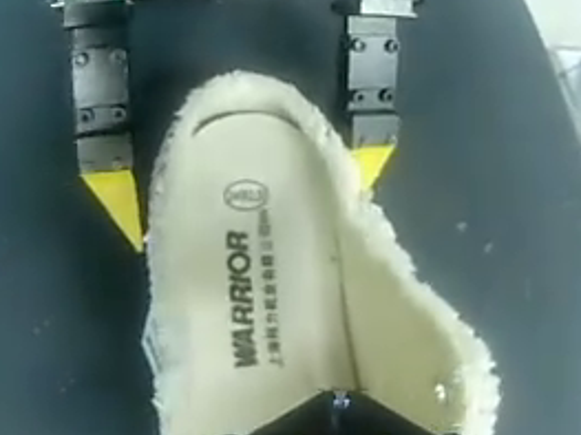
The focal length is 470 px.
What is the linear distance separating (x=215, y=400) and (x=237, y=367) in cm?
1.6

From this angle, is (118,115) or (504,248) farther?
(504,248)

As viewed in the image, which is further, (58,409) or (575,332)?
(575,332)

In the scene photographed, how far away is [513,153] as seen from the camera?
0.239 metres

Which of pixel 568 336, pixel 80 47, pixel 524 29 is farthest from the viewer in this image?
pixel 524 29

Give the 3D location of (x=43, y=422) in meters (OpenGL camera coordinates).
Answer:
(-0.111, -0.088, -0.170)

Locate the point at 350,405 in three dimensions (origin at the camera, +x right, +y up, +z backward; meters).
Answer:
(0.013, -0.042, -0.099)

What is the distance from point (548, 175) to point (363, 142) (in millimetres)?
137

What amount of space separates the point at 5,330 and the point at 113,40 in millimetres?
131

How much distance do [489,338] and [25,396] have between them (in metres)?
0.223

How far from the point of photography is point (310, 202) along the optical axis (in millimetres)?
180

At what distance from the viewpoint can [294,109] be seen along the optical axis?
0.568ft

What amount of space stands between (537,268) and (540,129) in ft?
0.279

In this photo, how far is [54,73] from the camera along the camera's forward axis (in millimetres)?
201

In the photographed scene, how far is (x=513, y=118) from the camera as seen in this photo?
0.801ft

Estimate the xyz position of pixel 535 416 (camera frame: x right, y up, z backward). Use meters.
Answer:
(0.130, -0.108, -0.210)

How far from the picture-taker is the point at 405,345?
5.17 inches

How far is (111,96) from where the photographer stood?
151 mm

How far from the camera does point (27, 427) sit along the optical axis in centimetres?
16.8

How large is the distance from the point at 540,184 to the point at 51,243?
25.4 centimetres

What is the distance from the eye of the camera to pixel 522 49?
0.845 feet

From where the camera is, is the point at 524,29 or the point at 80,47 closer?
the point at 80,47

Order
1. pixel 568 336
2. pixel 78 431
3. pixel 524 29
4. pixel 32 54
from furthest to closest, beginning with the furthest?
pixel 524 29, pixel 568 336, pixel 32 54, pixel 78 431
